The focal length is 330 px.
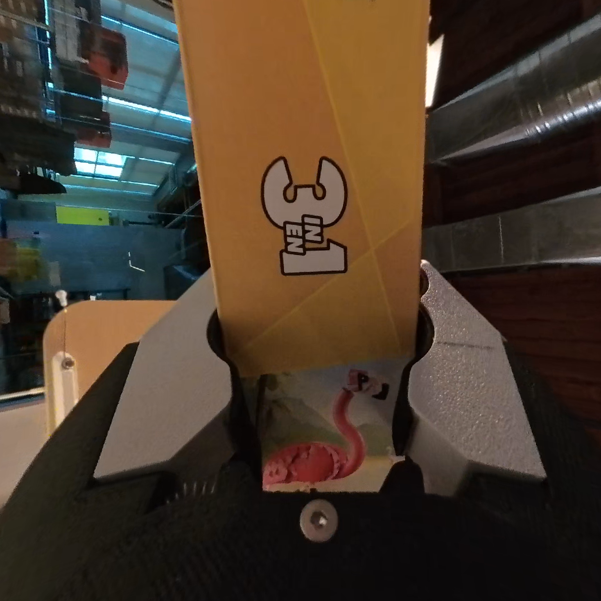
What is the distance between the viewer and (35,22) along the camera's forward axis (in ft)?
8.880

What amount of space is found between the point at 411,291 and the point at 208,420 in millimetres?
63

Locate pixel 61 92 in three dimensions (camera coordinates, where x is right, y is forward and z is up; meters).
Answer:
(-2.447, 3.525, 2.146)

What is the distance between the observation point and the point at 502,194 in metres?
2.296

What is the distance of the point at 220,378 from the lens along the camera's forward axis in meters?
0.081

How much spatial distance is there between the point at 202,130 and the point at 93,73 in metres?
4.445

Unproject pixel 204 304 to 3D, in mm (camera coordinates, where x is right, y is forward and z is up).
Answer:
(-30, 106, -1)

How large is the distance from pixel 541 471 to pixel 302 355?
63mm

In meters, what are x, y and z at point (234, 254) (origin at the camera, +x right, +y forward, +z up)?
(-0.018, 0.092, 0.013)

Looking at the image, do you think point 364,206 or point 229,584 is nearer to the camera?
point 229,584

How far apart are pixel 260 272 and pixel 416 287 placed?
0.148 ft

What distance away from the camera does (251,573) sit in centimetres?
4.6

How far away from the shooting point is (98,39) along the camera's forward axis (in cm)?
311.6

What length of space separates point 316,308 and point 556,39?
2.220m

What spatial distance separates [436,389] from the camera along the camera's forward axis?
0.075 metres

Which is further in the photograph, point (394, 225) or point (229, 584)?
point (394, 225)

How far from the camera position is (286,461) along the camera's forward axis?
11.2cm

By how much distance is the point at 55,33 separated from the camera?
2744 mm

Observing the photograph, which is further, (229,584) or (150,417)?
(150,417)

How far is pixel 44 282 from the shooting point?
12.777 ft

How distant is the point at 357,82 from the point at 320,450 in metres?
0.108
